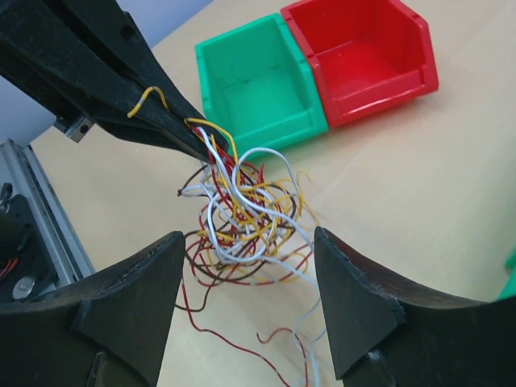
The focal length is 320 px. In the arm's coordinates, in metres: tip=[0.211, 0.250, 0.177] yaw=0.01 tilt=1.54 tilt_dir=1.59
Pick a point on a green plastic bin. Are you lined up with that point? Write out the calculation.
Green plastic bin: at (259, 89)
Spot straight below the gripper: (309, 327)
Error right in the image ~ -0.034 m
Error up in the image ~ 0.323 m
Image right, in the arm's axes = (cos(yaw), sin(yaw)) = (cos(0.01), sin(0.01)) = (1.000, 0.010)
Image up, in the arm's axes = (-sin(yaw), cos(yaw)) = (-0.010, 1.000)
Move = error right * image right + error up * image up = -0.034 * (1.000, 0.010) + 0.323 * (-0.010, 1.000) = (-0.037, 0.323) m
Goal = tip + move = (0.211, 0.250) + (-0.037, 0.323) = (0.174, 0.573) m
Distance to move = sqrt((-0.037)**2 + 0.323**2) = 0.325 m
Lined up (within 0.02 m)? 0.325 >= 0.02, so no
